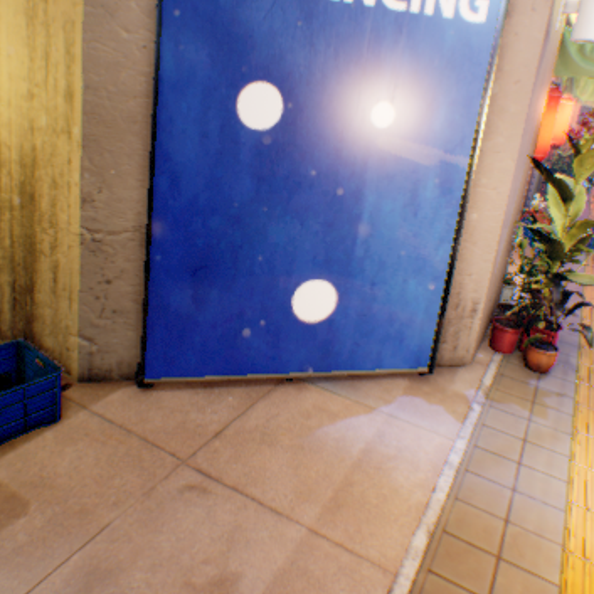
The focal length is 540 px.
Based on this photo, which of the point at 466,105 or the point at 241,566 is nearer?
the point at 241,566

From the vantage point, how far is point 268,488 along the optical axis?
373 centimetres

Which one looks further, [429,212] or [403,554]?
[429,212]

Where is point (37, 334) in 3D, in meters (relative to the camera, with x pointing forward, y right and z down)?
(4.65, -2.25, 0.30)

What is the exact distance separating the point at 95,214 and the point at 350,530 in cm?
282

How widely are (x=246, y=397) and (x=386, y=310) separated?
1.44 metres

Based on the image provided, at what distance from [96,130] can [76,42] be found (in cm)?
62

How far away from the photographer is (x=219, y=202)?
160 inches

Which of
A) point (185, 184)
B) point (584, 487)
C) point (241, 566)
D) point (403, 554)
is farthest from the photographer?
point (584, 487)

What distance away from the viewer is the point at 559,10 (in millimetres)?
5173

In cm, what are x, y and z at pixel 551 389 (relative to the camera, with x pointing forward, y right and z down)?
(547, 244, 85)

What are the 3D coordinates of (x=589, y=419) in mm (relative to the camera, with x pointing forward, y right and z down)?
(5027, 2557, 1033)

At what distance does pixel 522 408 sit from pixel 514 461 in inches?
34.2

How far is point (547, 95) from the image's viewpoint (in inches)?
247

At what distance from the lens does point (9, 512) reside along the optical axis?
3.26 metres

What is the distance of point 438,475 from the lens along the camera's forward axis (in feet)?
13.4

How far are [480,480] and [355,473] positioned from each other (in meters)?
0.90

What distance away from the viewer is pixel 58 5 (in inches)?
139

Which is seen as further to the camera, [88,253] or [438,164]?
[438,164]

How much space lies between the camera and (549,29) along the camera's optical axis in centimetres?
482

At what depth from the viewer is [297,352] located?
4792 mm

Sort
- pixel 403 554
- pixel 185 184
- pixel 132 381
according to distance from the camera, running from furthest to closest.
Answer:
pixel 132 381, pixel 185 184, pixel 403 554

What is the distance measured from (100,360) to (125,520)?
1567 mm
